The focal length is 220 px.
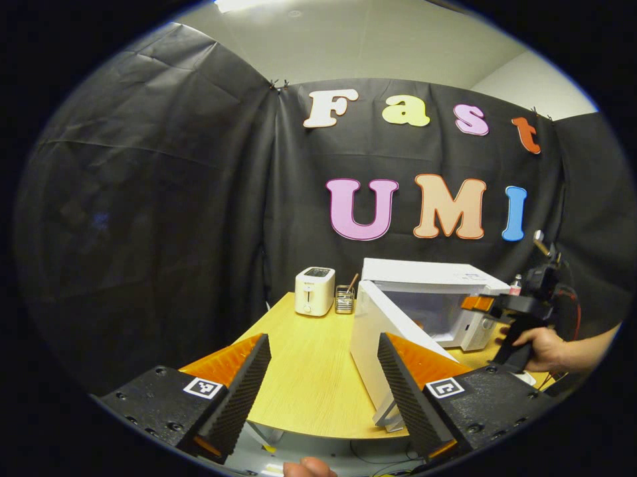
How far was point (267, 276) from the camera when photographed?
0.92 m

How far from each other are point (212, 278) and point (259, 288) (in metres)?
0.30

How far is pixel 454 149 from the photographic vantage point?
726mm

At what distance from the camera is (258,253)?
0.89 m

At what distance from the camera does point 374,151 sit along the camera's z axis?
826mm

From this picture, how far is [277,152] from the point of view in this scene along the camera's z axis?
35.11 inches

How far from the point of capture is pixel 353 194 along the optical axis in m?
0.85

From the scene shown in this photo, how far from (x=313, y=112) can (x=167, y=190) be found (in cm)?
81.8

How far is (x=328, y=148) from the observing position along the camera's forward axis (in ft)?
2.87

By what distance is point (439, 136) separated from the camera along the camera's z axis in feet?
2.44

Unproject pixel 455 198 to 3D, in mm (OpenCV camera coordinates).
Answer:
(572, -196, 739)

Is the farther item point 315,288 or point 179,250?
point 315,288

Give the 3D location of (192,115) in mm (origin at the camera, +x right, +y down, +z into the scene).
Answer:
(-400, -442, 469)

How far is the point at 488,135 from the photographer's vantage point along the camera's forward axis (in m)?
0.66

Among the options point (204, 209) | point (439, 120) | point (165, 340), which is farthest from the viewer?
point (439, 120)

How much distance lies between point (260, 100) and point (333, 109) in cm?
36.5

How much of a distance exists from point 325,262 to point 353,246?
0.14 m

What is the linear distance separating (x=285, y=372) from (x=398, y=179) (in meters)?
0.85

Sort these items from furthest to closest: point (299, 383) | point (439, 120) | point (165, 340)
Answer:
1. point (439, 120)
2. point (165, 340)
3. point (299, 383)

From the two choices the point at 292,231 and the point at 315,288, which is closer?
the point at 315,288

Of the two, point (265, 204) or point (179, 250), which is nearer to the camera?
point (179, 250)

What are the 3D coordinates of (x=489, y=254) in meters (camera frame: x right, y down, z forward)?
(0.760, 0.077, 0.721)

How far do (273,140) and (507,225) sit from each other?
3.895 ft
